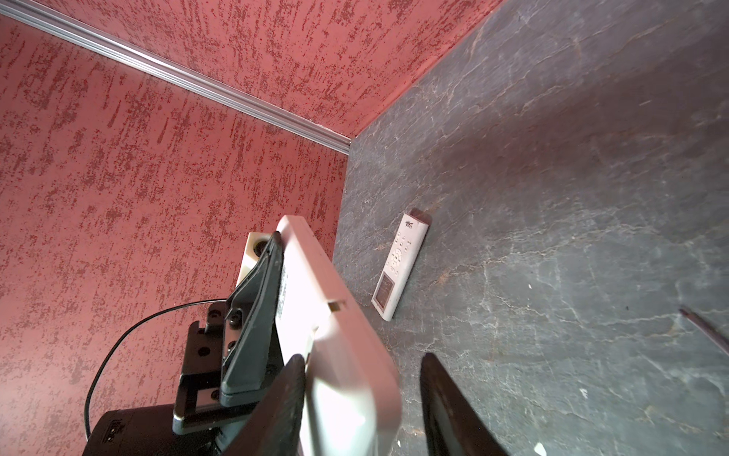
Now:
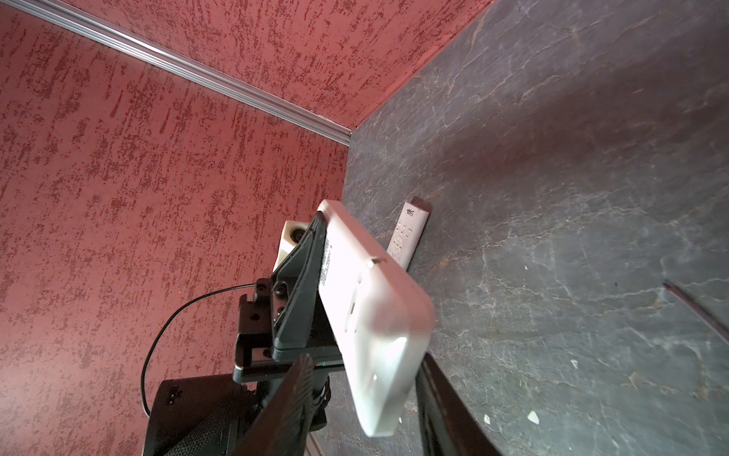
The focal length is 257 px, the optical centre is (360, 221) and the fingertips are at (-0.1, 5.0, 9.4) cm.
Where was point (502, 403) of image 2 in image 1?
[506, 432]
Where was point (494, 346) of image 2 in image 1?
[497, 369]
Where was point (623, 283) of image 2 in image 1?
[635, 307]
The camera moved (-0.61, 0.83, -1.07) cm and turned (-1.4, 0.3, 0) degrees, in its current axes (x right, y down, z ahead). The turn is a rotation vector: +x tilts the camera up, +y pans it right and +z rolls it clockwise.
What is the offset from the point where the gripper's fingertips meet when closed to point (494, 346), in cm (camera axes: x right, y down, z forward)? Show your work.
Same point in image 1: (497, 369)
Lens distortion: small
Without the rotation = (497, 369) rotated by (1.4, -0.3, 0) degrees = (493, 360)
Parallax in y = 360 - 346 = 14 px
Pixels from centre = 360 - 221 = 139 px
Depth = (focal length × move down - pixels from centre × move ahead) / parallax = (257 × 0.83 - 139 × (-1.07)) / 14 = (213.31 - (-148.73)) / 14 = 362.04 / 14 = 25.9 cm
Right of the camera ≈ 13.6 cm
Down from the camera ≈ 11.8 cm
From the fingertips = (right, down, depth) - fingertips = (13.6, 11.8, 25.9) - (-0.1, 5.0, 9.4) = (13.7, 6.8, 16.5) cm
Between the fingers? no
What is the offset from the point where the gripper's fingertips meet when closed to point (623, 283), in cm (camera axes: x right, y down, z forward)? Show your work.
Same point in image 1: (635, 307)
Lens distortion: small, but non-square pixels can throw off triangulation
Estimated depth ≈ 19.2 cm
Right of the camera ≈ 19.8 cm
Down from the camera ≈ 4.4 cm
From the fingertips = (right, down, depth) - fingertips = (19.8, 4.4, 19.2) - (-0.1, 5.0, 9.4) = (19.9, -0.6, 9.8) cm
Between the fingers? no
